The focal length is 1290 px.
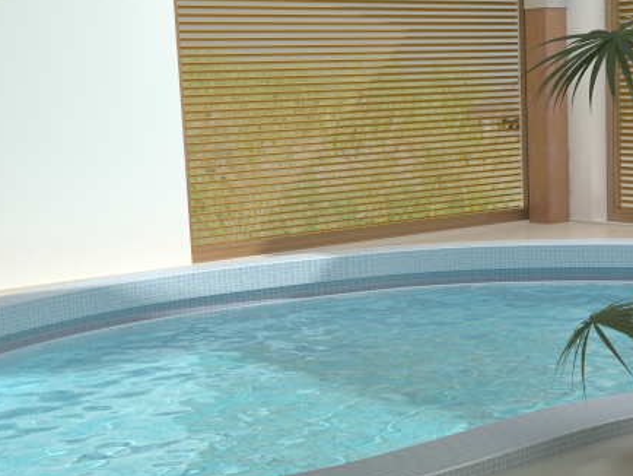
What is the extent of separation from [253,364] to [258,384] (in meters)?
0.60

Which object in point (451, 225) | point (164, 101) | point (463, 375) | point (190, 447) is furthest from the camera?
point (451, 225)

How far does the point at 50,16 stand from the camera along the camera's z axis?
10479 mm

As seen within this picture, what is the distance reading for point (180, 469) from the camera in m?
6.21

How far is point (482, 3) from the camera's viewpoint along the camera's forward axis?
13.6 m

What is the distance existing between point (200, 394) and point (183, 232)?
12.2 feet

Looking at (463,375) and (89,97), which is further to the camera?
(89,97)

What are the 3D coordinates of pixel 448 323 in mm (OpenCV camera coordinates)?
(975, 631, 9515)

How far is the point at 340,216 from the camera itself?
61.8ft

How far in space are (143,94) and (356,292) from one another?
2404 millimetres

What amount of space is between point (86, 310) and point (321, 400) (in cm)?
304

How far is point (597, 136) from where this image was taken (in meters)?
13.1

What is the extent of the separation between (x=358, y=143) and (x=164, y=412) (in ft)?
38.2

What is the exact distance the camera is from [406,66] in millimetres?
13084

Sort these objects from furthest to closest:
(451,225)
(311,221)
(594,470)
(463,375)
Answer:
(311,221) → (451,225) → (463,375) → (594,470)

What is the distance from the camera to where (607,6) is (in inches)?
513

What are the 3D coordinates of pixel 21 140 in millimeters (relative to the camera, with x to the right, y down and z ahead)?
(-2269, -740, 10410)

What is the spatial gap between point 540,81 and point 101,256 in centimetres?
500

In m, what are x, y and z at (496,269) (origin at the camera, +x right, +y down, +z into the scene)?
(1.59, 0.27, 11.32)

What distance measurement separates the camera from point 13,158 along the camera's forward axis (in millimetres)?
10383

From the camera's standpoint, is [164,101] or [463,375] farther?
[164,101]

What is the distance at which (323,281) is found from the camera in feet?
36.0

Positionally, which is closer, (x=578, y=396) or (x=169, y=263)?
(x=578, y=396)
